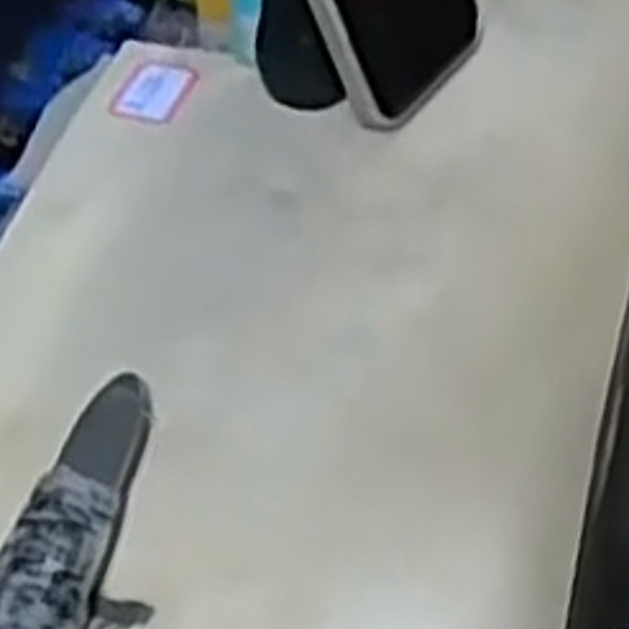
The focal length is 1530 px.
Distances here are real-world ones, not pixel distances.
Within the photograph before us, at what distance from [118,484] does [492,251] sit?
16.3 centimetres

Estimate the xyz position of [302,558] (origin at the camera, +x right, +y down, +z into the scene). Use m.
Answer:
(-0.004, 0.071, 0.441)

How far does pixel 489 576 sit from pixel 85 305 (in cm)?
17.0

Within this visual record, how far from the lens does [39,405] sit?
19.42 inches

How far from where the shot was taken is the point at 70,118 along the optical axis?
0.592 m

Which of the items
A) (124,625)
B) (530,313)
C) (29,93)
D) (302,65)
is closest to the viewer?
(124,625)

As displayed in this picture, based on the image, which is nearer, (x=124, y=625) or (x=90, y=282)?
(x=124, y=625)

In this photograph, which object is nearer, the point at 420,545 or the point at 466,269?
the point at 420,545

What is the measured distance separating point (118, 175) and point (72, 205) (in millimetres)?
23

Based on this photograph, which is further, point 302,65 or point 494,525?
point 302,65

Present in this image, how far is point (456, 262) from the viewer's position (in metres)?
0.529

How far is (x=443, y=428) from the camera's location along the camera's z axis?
1.575 ft

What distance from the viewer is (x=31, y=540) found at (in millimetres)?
425

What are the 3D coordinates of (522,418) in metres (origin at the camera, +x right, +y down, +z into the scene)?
(0.066, 0.033, 0.480)

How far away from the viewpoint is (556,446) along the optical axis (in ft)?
1.547

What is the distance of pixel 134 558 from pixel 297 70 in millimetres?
217

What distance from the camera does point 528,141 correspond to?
22.61 inches

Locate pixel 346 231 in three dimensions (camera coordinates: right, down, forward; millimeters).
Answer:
(11, -29, 541)

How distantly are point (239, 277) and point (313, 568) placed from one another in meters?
0.128

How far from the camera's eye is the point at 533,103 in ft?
1.952

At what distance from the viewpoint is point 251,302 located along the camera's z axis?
520mm

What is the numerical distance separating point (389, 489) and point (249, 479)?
0.043m

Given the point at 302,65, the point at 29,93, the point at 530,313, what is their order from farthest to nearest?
the point at 29,93 → the point at 302,65 → the point at 530,313
